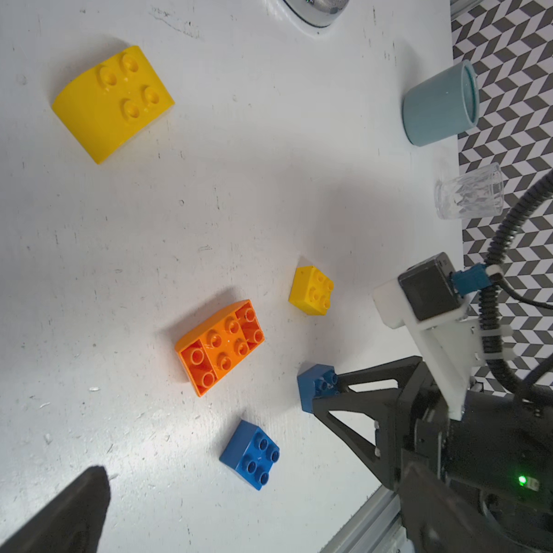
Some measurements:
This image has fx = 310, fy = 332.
Counting pixel rows from the top of the image, which of the blue connector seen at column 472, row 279 or the small blue brick seen at column 250, row 454 has the lower row index?
=> the blue connector
With the least rotation, the arm should get the blue connector off the edge of the image. Should the camera yaw left or right?
=> left
In a horizontally flipped copy of this image, which side of the orange oblong brick seen at column 220, row 342 would the blue connector be on, right or left?
=> left
